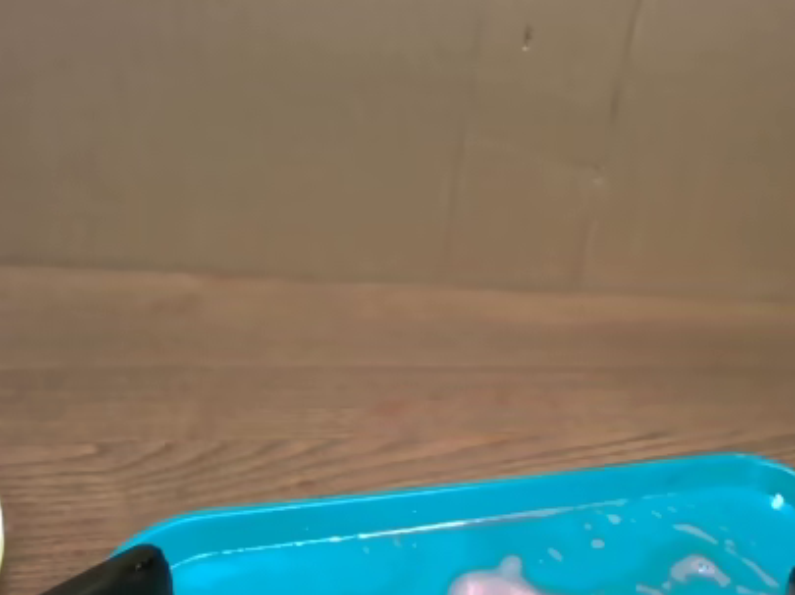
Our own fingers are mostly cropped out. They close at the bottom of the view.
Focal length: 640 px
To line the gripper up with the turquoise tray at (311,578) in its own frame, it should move 8.0 centimeters left and 15.5 centimeters down.
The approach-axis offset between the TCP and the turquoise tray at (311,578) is 15.4 centimeters.
